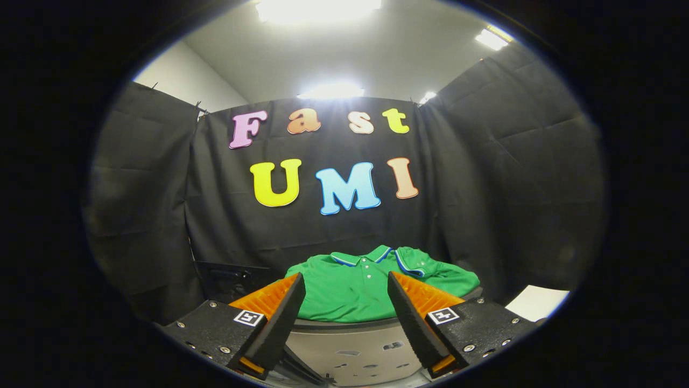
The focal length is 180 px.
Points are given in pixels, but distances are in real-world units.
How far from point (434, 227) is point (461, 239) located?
210 millimetres

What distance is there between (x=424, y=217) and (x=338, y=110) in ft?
3.317

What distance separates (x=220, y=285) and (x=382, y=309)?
1.809 ft

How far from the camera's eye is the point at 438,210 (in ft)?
3.335

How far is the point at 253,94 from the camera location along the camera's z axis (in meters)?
1.830

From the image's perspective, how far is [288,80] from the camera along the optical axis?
171.7 cm

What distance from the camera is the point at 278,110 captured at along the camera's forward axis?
1.039 meters

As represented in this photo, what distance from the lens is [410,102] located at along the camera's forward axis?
45.11 inches

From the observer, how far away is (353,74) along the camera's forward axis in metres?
1.714

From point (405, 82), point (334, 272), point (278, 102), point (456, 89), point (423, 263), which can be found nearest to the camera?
point (423, 263)

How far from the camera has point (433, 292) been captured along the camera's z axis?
97 millimetres

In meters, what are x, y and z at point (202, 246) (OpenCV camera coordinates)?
(-0.875, 0.308, 0.737)

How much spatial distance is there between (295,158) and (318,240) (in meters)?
0.584

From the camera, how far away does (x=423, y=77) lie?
1.636 metres

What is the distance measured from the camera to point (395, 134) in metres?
1.093

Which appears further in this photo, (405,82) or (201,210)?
(405,82)

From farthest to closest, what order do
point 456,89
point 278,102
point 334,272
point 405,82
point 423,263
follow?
1. point 405,82
2. point 278,102
3. point 456,89
4. point 334,272
5. point 423,263

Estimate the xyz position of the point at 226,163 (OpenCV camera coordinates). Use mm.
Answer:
(-779, -274, 901)

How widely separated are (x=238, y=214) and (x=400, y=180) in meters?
1.005

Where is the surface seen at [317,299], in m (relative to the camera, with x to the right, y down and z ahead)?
(-0.058, 0.202, 0.268)

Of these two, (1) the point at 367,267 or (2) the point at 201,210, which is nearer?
(1) the point at 367,267

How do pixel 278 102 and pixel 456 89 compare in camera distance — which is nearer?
pixel 456 89

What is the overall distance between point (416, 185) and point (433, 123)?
525 mm
